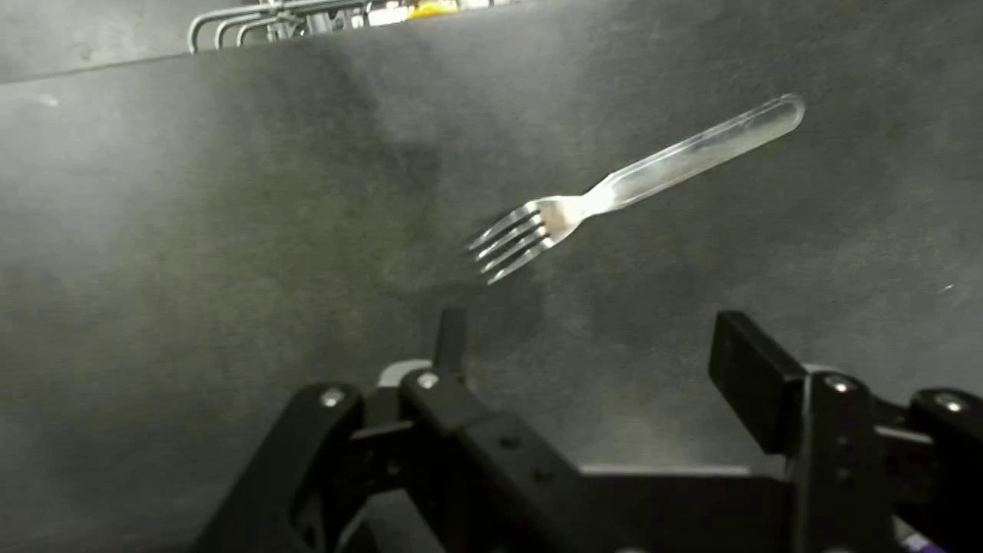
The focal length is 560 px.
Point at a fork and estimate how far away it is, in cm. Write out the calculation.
Pixel: (637, 182)
Opposite edges: (474, 261), (798, 96)
Apparent size = √((798 − 474)² + (261 − 96)²) = 364 px
Physical size ≈ 17.5 cm
Depth = focal length × physical size ÷ apparent size = 560 × 17.5 ÷ 364 = 26.9 cm
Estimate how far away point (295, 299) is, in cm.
25.9
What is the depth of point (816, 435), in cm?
9.5
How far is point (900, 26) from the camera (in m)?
0.27
